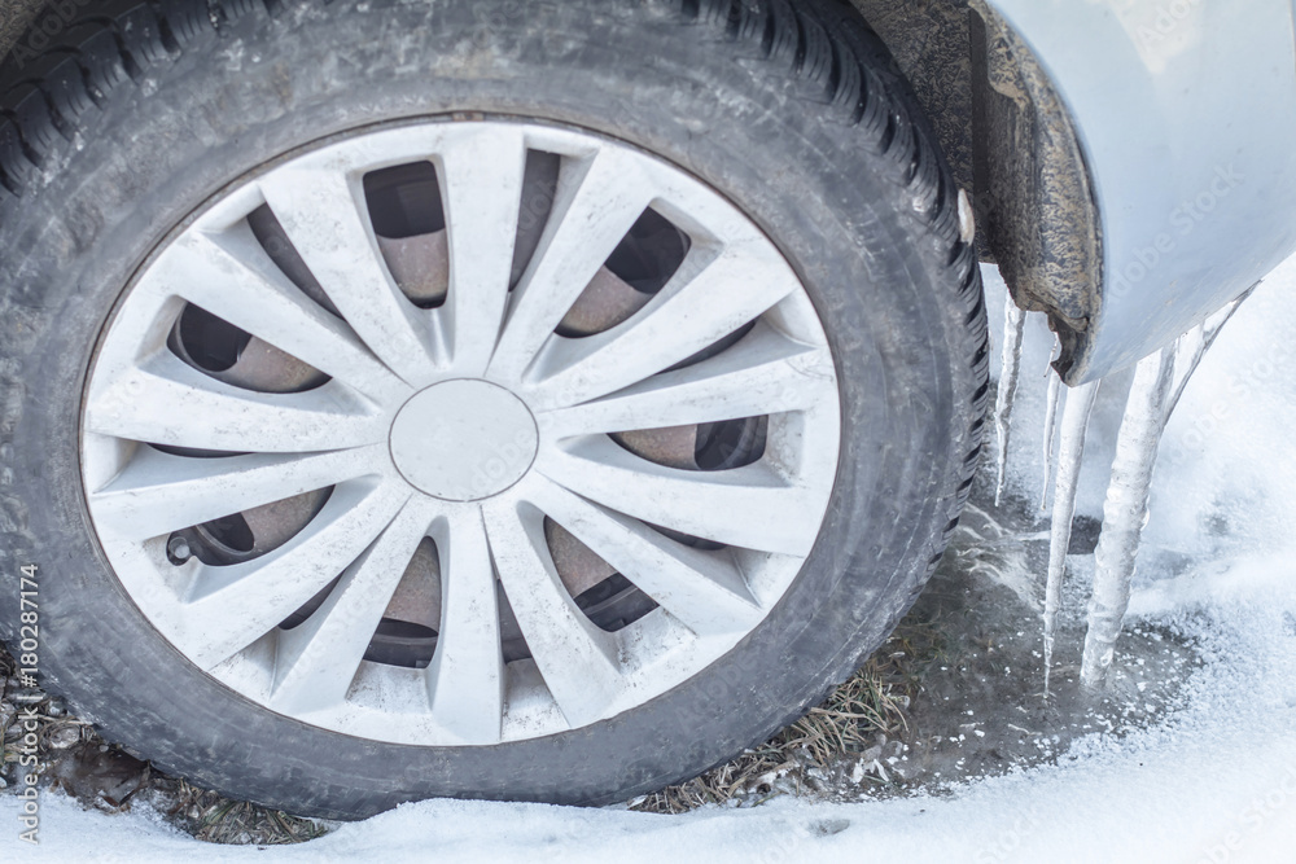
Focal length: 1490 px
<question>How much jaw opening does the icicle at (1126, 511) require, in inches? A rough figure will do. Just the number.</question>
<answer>1</answer>
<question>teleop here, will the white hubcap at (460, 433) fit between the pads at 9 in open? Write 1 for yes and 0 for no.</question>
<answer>0</answer>
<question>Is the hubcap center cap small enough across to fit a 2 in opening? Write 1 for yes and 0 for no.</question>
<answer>0</answer>
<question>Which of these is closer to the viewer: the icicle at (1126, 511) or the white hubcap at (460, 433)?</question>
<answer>white hubcap</answer>
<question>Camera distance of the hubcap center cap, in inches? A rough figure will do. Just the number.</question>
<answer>30</answer>
